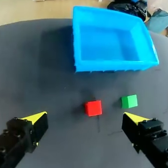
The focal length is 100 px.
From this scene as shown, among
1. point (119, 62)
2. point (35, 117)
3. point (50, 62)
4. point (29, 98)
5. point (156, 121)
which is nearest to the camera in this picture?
point (156, 121)

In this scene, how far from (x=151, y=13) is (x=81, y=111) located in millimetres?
2484

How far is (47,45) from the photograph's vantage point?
25.6cm

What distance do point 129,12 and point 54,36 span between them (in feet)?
4.608

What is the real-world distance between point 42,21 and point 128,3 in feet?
4.638

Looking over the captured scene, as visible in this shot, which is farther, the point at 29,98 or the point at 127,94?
the point at 127,94

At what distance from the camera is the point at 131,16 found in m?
0.244

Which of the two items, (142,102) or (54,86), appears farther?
(142,102)

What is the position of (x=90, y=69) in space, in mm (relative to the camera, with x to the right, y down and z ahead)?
(15, -34, 238)

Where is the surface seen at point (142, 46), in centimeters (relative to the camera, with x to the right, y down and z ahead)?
(18.4, -11.4, 27.6)

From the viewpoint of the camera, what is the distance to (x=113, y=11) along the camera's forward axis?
23.1cm

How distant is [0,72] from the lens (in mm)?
215

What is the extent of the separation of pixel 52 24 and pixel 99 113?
0.284 metres

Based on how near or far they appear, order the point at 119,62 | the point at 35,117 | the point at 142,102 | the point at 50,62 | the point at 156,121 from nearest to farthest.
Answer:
the point at 156,121, the point at 35,117, the point at 119,62, the point at 50,62, the point at 142,102

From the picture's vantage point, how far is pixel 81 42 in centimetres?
26.6

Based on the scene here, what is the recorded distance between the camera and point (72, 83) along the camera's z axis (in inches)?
9.77

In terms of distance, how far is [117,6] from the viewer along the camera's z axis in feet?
3.624

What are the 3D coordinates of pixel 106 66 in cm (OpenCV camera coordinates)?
(4.9, -3.7, 22.2)

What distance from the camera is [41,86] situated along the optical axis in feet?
0.765

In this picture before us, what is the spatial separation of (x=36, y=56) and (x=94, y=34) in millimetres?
175

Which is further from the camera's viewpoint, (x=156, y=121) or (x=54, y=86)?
(x=54, y=86)

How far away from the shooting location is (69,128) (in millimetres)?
226

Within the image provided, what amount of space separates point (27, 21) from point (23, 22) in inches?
0.57
